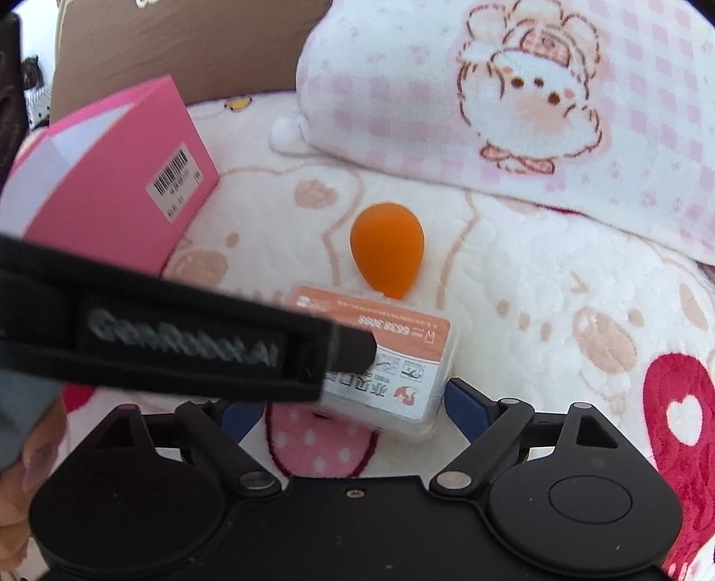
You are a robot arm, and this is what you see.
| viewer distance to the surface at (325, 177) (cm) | 23 |
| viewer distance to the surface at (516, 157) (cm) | 18 |
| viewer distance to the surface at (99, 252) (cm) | 16 |
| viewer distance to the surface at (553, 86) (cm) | 14 |
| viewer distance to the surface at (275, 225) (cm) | 22 |
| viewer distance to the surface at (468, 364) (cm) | 15 |
